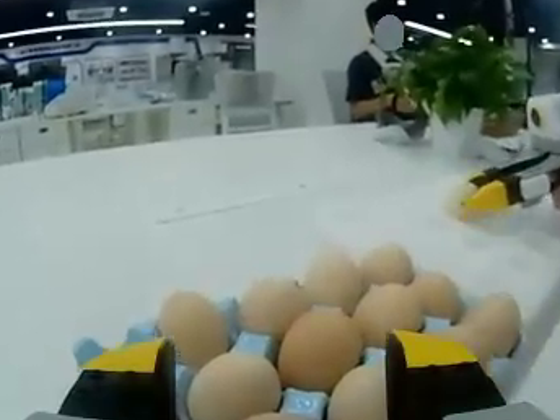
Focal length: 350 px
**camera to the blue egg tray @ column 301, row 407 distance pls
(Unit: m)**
0.132 m

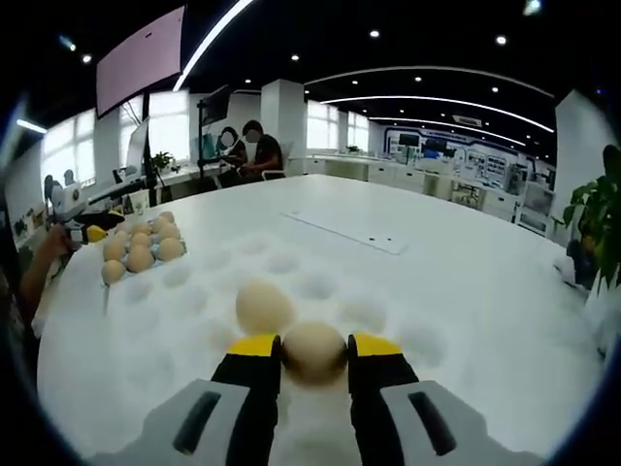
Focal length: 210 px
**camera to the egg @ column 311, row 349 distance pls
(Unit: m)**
0.096 m

